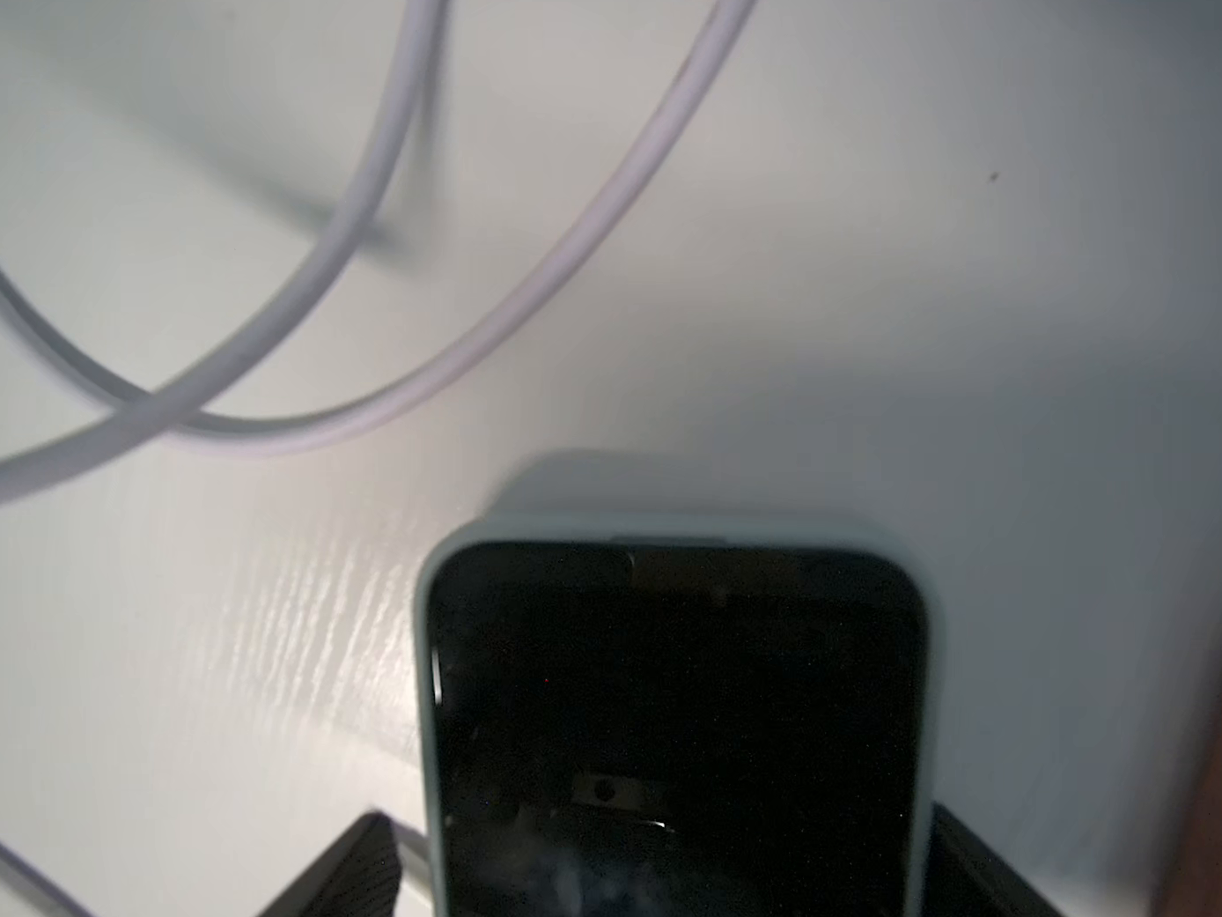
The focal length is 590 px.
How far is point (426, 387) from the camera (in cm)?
9.3
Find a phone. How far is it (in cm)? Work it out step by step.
Position in the image: (677, 691)
Edges: (425, 760), (929, 760)
Span in pixels = 929 − 425 = 504 px
Real span ≈ 7.5 cm
Depth = focal length × real span ÷ span in pixels = 590 × 7.5 ÷ 504 = 8.8 cm
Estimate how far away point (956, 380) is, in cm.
8.1
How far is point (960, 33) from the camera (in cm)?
7.4
